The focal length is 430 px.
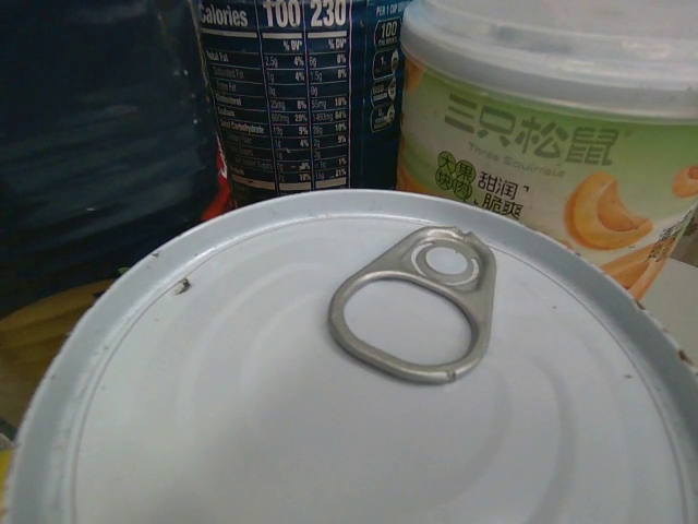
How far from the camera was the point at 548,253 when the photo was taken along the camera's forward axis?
0.238ft

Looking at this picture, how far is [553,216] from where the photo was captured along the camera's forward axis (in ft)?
0.260

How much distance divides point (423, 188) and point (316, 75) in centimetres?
4.1

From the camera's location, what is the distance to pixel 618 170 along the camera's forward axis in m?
0.072

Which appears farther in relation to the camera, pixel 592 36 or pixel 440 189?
pixel 440 189

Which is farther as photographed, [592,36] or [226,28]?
[226,28]

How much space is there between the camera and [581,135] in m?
0.068

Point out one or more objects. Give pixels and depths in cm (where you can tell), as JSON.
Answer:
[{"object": "dark can", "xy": [98, 120]}, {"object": "grey pull ring", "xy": [409, 322]}, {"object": "silver-lidded can", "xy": [360, 382]}, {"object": "blue-labelled can", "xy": [295, 109], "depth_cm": 11.0}, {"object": "green-and-orange can", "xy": [545, 164], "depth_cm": 7.3}]

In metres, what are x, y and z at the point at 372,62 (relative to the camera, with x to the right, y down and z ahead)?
(0.005, -0.051, 0.107)

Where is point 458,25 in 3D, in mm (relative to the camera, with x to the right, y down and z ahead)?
(19, -43, 76)

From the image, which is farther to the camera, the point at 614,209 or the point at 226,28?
the point at 226,28

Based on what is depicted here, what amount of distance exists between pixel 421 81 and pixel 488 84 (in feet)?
0.053

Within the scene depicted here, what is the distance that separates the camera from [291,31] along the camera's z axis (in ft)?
0.321

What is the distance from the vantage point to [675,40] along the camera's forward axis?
67 millimetres

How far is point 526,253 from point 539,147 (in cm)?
1.8

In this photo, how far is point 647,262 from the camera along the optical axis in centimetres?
9.0

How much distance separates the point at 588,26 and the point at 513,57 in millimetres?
17

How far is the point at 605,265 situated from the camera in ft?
0.285
